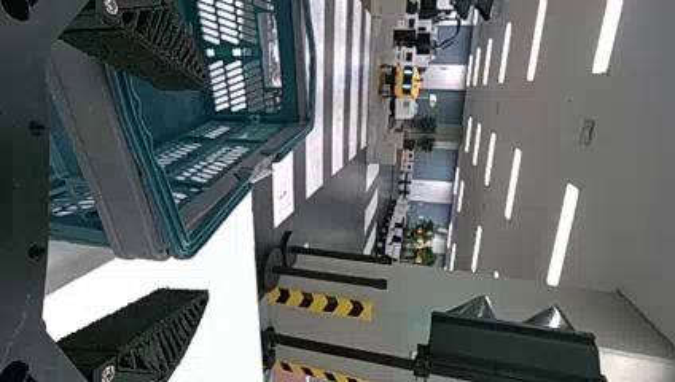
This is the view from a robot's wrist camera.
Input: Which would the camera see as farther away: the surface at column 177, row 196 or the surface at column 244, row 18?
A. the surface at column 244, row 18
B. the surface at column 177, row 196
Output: A. the surface at column 244, row 18
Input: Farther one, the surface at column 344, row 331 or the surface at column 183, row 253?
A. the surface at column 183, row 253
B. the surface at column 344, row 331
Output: B. the surface at column 344, row 331
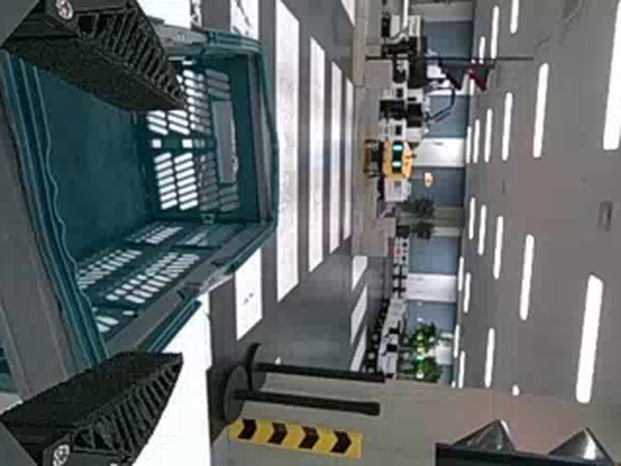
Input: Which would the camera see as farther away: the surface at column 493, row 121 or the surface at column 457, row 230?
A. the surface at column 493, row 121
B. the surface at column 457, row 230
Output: B. the surface at column 457, row 230
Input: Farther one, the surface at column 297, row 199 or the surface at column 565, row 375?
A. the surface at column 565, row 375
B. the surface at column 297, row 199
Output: A. the surface at column 565, row 375
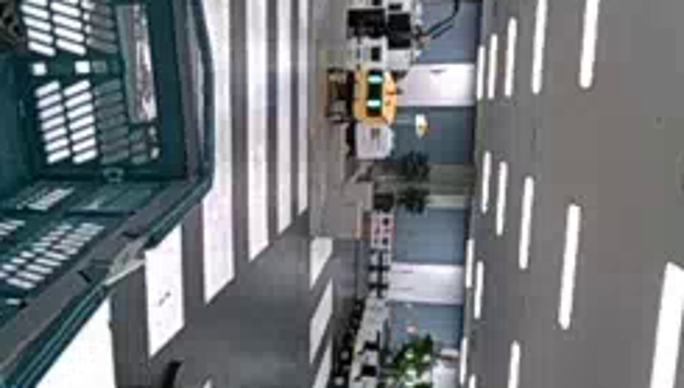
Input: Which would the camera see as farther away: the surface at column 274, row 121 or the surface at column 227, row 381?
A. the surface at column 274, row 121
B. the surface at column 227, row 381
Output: A. the surface at column 274, row 121
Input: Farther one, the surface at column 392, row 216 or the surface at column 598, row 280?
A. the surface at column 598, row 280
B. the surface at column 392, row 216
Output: B. the surface at column 392, row 216
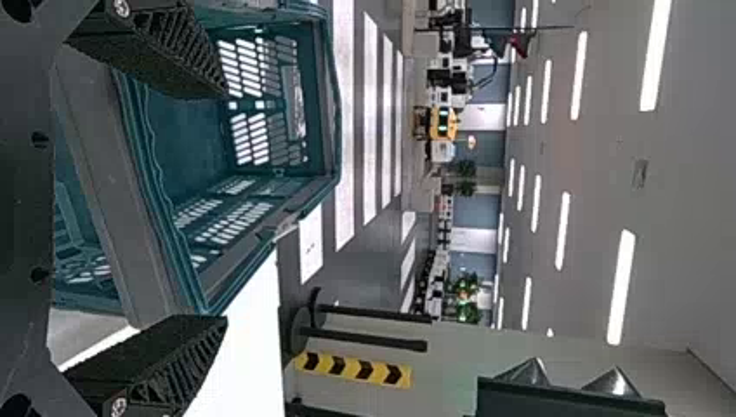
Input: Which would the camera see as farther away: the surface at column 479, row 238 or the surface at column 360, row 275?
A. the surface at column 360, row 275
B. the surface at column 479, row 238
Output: B. the surface at column 479, row 238
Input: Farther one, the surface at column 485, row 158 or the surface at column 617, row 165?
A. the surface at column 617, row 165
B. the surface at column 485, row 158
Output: B. the surface at column 485, row 158
